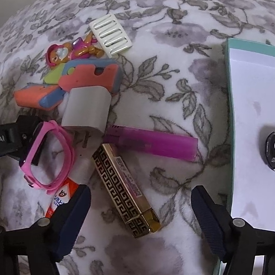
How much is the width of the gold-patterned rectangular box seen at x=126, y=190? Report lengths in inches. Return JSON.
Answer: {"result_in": 0.9}
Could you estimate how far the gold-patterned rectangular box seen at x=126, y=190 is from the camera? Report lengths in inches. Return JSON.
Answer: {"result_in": 5.0}
